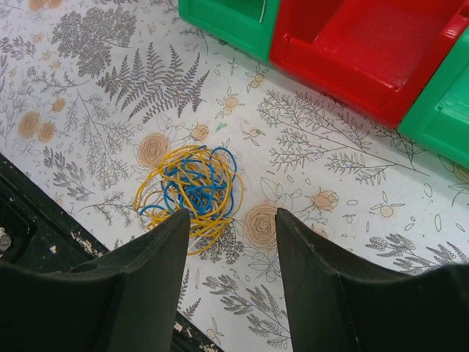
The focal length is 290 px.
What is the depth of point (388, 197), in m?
0.23
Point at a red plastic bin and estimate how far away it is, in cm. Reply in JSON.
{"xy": [370, 53], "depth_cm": 25.3}
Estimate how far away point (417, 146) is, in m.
0.23
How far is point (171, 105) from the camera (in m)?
0.32
